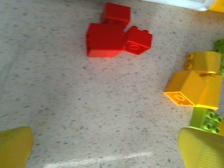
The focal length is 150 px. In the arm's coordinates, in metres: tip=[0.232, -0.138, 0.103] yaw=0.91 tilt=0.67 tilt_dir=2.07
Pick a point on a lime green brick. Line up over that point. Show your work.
Lime green brick: at (207, 120)
Spot straight below the gripper: (82, 118)
Gap right in the image ≈ 0.174 m
Gap up in the image ≈ -0.008 m
Image right, in the arm's axes = (cos(yaw), sin(yaw)) = (cos(0.91), sin(0.91)) = (0.614, 0.790)
Image up, in the arm's axes = (-sin(yaw), cos(yaw)) = (-0.790, 0.614)
Move = gap right × image right + gap up × image up = 0.174 × (0.614, 0.790) + (-0.008) × (-0.790, 0.614) = (0.113, 0.133) m
New position = tip + move = (0.232, -0.138) + (0.113, 0.133) = (0.345, -0.005) m
Length of the move = √(0.113² + 0.133²) = 0.175 m
Already lined up (within 0.02 m)? 0.175 ≥ 0.02, so no
